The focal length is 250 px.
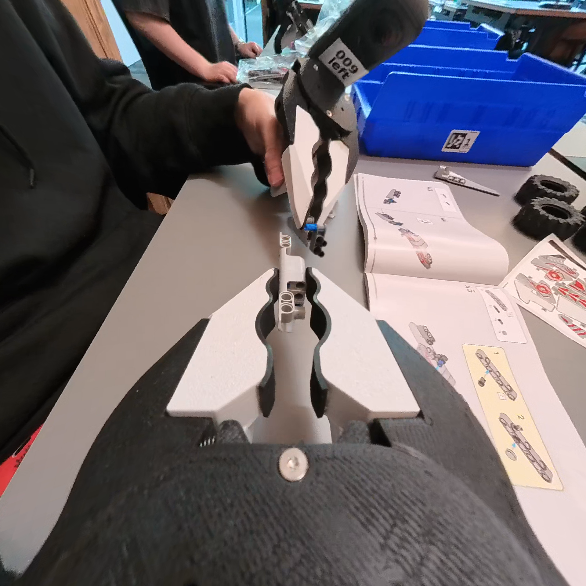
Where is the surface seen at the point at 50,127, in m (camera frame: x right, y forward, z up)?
(-0.211, 0.214, 0.144)

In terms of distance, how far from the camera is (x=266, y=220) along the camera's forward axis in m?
0.28

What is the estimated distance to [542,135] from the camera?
0.35 meters

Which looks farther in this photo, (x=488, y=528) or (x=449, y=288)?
(x=449, y=288)

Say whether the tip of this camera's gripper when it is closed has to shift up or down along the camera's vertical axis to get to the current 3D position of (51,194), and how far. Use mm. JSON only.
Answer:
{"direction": "up", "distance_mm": 69}

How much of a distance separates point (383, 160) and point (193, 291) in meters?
0.35

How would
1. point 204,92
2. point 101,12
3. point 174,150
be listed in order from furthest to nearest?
point 101,12 > point 174,150 > point 204,92

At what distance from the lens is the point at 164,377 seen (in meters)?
0.07

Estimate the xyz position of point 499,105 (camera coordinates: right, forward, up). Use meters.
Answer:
(0.272, 0.323, 0.246)

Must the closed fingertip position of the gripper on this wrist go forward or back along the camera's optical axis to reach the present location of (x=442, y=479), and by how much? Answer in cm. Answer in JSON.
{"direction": "back", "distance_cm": 10.5}

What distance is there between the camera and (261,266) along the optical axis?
0.777 ft

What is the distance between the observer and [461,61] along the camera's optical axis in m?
0.44

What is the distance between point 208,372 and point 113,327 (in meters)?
0.16

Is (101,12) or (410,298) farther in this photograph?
(101,12)

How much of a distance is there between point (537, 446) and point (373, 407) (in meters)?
0.17

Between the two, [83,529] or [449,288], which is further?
[449,288]

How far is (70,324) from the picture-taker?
20.0 cm

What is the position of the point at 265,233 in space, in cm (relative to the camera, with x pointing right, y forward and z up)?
(-3.0, 26.7, 6.5)

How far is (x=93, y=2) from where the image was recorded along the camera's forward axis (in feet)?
1.77

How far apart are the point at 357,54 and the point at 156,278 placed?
10.17 inches

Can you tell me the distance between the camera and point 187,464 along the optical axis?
0.05 meters

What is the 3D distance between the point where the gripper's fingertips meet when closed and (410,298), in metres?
0.12

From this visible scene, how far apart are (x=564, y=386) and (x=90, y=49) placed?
21.45 inches

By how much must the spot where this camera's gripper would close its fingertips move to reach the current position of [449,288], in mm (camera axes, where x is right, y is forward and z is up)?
(141, 70, -10)

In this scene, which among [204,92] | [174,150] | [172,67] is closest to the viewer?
[204,92]

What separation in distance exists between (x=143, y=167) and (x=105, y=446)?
1.168 feet

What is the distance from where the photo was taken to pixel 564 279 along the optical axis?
0.24 m
